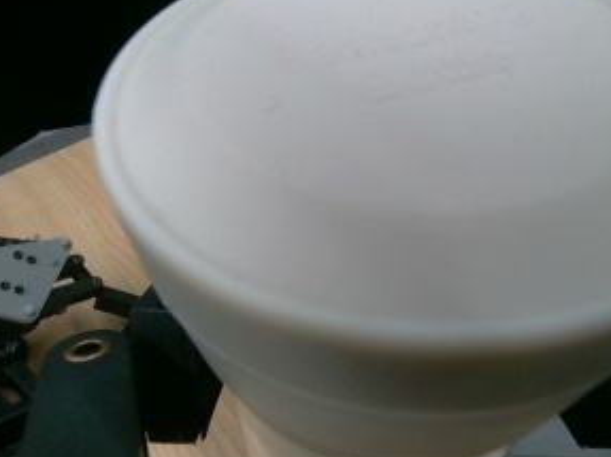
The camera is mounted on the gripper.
1. Please report the distance between the lens and pixel column 81, row 232.
About 44.2 centimetres.
2. 40 centimetres — is pixel column 18, row 179 closer than that to the camera? Reply YES or NO.
NO.
3. Pixel column 207, row 451 — depth?
About 30.4 centimetres.
